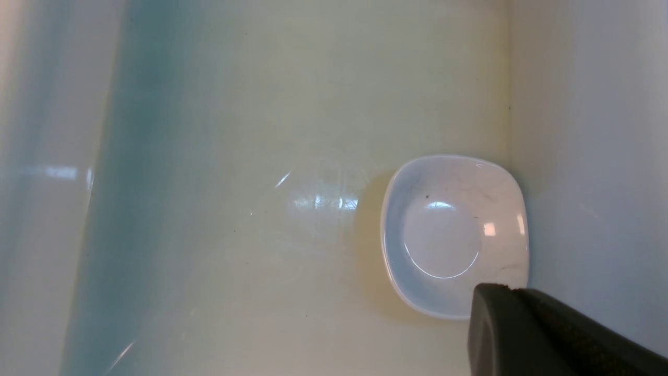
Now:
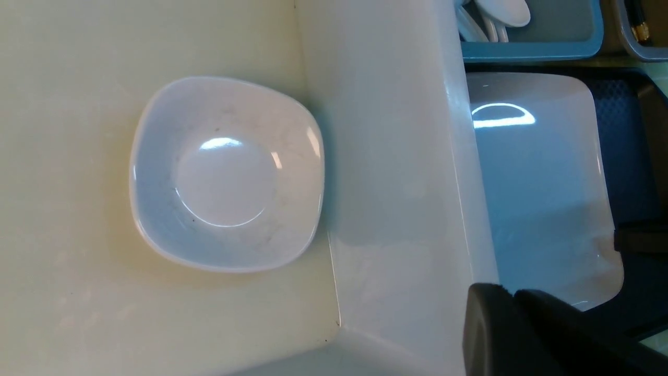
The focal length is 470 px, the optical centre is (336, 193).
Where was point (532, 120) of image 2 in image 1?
out of view
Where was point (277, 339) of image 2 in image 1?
out of view
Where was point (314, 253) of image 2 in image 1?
hidden
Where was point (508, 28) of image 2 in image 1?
out of view
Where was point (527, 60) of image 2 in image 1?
out of view
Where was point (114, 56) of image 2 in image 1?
[370, 127]
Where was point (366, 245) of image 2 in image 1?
hidden
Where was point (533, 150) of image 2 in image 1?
out of view
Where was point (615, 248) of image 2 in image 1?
out of view
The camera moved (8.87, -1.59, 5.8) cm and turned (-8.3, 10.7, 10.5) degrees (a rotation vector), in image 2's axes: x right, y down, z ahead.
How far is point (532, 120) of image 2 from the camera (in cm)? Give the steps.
In image 1: out of view, so can't triangulate
Depth ≈ 49.1 cm
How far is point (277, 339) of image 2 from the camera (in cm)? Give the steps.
In image 1: out of view, so can't triangulate
Depth ≈ 34.5 cm
